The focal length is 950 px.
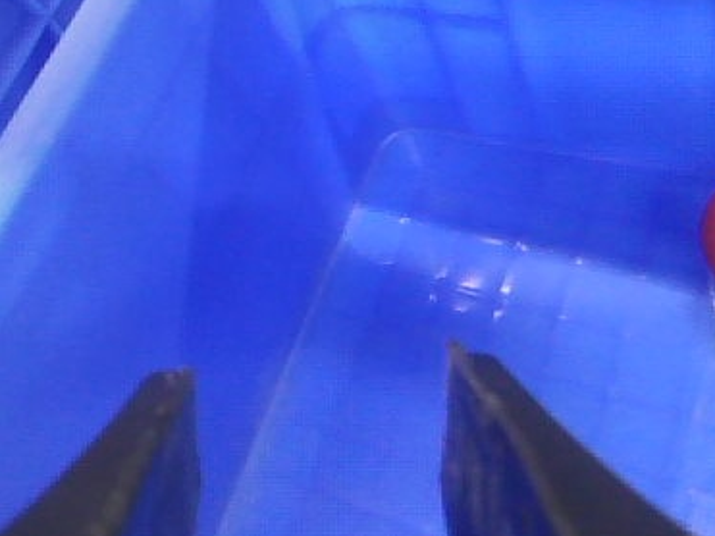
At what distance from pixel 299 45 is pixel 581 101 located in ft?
0.32

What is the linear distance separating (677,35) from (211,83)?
0.14 meters

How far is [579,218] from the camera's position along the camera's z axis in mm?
350

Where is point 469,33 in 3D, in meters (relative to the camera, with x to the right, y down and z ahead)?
(0.037, -0.077, 0.311)

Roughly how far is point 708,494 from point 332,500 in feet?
0.39

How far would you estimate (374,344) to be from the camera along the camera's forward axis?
0.35m

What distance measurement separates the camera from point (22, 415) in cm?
24.3

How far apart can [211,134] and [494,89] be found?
10.9 centimetres

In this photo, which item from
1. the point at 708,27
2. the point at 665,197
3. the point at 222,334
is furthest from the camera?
the point at 665,197

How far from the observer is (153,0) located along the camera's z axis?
25.0 centimetres

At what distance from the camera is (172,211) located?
0.28 m

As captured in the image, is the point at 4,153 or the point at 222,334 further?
the point at 222,334

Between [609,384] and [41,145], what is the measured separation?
7.85 inches

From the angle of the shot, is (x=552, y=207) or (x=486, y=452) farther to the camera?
(x=552, y=207)

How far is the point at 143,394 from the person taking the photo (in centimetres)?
10.6

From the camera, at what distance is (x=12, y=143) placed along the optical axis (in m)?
0.24

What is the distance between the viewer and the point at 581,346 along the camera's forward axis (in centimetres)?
33.3

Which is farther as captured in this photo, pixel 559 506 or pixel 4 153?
pixel 4 153

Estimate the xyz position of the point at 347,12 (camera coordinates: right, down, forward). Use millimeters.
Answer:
(-3, -88, 323)

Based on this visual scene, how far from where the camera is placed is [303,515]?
0.34 m

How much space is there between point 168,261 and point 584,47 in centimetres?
14.5

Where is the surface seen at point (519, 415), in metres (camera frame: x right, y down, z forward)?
(0.016, 0.015, 0.099)

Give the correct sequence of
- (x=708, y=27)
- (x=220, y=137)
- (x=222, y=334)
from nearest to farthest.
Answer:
1. (x=708, y=27)
2. (x=220, y=137)
3. (x=222, y=334)
